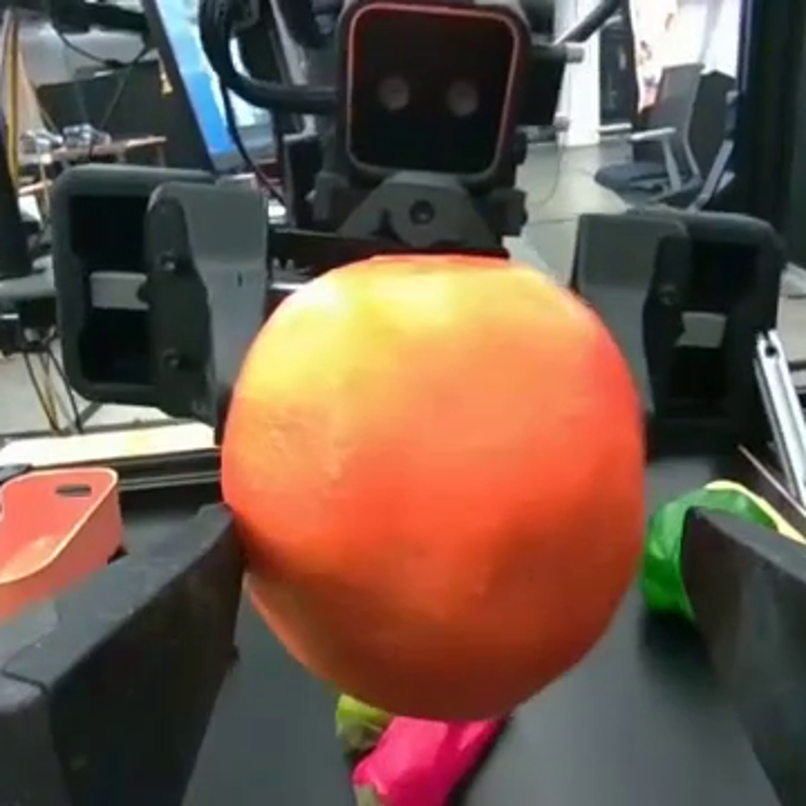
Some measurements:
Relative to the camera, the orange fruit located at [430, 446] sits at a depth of 9cm.
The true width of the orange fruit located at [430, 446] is 6cm.
